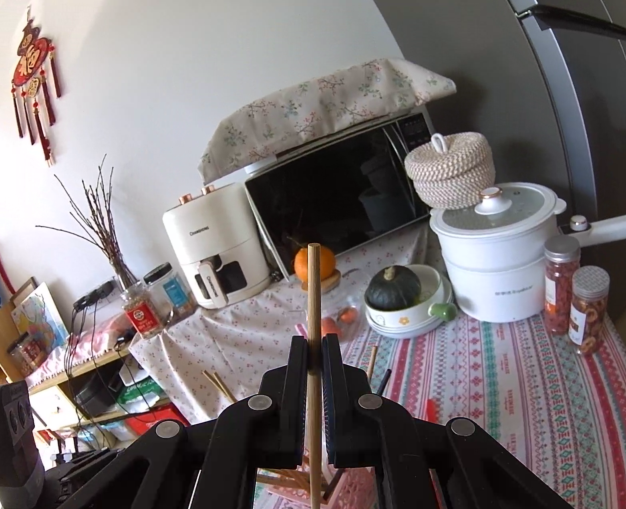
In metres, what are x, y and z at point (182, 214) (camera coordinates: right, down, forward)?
(-0.327, -0.101, 0.690)

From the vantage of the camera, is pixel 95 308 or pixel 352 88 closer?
pixel 352 88

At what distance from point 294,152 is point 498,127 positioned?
0.52 meters

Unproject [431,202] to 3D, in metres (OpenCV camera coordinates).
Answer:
(0.219, -0.098, 0.515)

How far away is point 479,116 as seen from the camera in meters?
0.65

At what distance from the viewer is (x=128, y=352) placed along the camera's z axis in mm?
757

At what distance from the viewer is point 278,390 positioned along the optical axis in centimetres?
8.5

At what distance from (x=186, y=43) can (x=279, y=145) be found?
26.15 inches

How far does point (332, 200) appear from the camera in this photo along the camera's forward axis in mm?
669

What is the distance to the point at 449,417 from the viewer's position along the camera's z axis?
12.98 inches

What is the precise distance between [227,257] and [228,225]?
79 millimetres

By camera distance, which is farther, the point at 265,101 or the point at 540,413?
the point at 265,101

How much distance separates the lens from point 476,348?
41.5cm

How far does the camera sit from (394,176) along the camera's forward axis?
2.208 ft

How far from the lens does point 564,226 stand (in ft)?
1.29

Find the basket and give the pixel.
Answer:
(348, 490)

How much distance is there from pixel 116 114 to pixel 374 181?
0.93 metres
